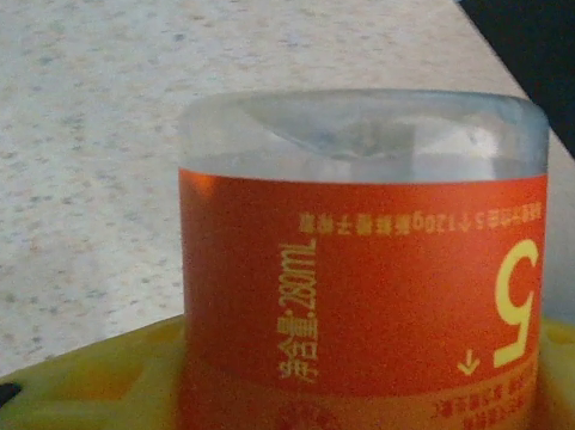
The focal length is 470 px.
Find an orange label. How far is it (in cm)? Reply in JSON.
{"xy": [346, 290], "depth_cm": 5.6}
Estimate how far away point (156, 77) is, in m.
0.256
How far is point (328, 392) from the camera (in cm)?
5.7
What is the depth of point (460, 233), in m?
0.058
